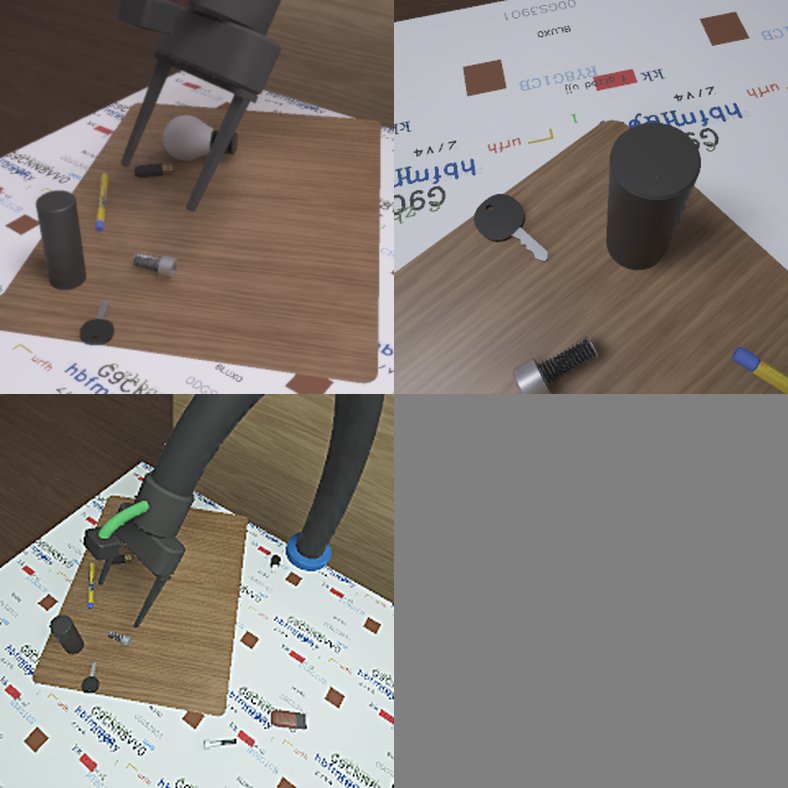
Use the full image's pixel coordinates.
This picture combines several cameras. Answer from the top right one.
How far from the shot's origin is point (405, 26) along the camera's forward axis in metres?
0.306

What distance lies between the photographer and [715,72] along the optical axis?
28.0cm

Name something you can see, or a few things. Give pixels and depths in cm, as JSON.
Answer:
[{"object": "cylinder", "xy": [648, 191], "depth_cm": 14.7}, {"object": "bolt", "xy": [541, 374], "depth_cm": 18.2}, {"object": "key", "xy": [506, 223], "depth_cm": 23.0}]

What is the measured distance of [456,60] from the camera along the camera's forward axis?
290mm

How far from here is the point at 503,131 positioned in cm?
26.3

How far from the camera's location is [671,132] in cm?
15.8

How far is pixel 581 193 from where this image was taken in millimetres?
241

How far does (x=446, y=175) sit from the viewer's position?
0.248 m

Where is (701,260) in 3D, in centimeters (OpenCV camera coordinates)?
(5.8, 3.4, 22.1)

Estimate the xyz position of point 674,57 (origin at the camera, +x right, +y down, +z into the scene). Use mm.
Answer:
(55, -91, 287)

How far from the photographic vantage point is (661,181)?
0.149 metres
